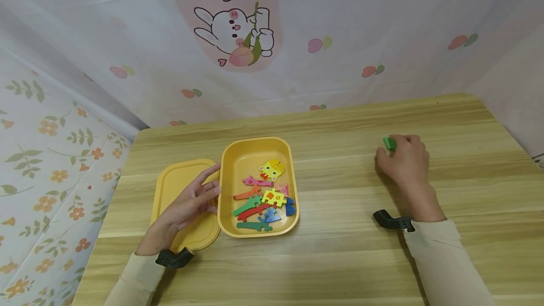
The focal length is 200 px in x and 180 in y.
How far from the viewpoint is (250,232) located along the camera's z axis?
423mm

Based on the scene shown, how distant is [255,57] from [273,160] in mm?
264

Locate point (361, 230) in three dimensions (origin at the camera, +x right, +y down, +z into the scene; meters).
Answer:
(0.189, 0.174, 0.406)

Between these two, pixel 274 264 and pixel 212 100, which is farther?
pixel 212 100

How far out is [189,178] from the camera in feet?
1.67

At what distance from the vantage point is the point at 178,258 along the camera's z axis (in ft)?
1.18

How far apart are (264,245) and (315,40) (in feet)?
1.56

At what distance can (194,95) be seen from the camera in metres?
0.51

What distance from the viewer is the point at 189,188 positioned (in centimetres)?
41.8

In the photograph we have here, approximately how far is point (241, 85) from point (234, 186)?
277mm

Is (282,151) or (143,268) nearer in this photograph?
(143,268)

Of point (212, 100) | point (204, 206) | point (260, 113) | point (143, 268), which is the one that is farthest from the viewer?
point (260, 113)

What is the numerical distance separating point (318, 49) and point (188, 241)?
0.53 m

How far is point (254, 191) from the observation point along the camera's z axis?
465 millimetres

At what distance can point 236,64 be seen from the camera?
442 mm

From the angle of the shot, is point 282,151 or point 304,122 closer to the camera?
point 282,151

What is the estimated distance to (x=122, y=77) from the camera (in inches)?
17.65

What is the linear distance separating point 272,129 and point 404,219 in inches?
14.80

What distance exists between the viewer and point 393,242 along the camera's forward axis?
0.39 m

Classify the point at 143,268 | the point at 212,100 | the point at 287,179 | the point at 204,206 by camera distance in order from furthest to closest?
the point at 212,100
the point at 287,179
the point at 204,206
the point at 143,268

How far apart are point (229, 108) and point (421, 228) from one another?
0.52m

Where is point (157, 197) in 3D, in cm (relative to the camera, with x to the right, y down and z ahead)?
(-27.8, 12.2, 49.8)

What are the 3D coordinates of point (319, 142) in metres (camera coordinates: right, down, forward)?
(0.134, -0.034, 0.533)
